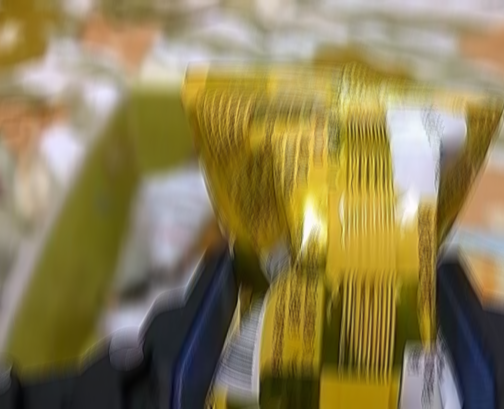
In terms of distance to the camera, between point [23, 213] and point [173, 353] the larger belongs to point [23, 213].
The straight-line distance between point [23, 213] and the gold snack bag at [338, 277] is 28.2 in.
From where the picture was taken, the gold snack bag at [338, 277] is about 3.5 in away.
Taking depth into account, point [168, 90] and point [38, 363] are 9.4 in apart.
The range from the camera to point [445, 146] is 3.7 in.
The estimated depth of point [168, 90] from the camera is 14.8 in.
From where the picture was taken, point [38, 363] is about 11.1 in away.
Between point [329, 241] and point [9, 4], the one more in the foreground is point [329, 241].
